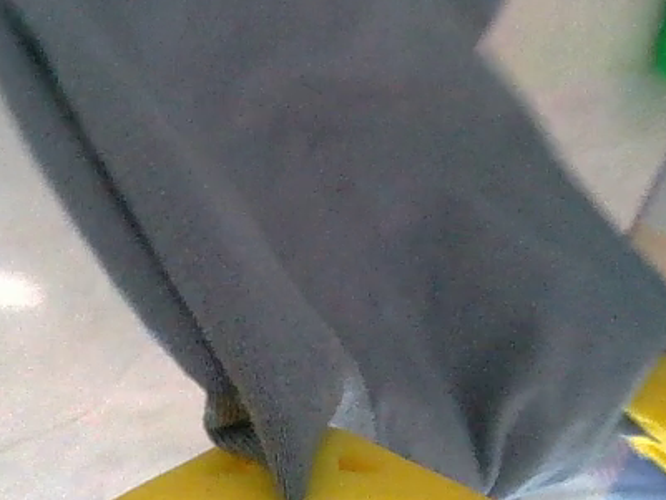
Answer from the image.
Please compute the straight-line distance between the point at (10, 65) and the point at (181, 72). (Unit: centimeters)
around 5.7 cm
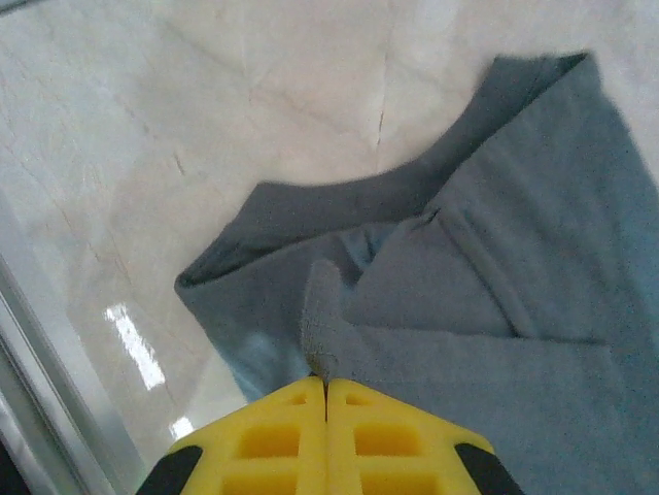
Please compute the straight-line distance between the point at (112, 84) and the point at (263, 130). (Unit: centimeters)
around 7.6 cm
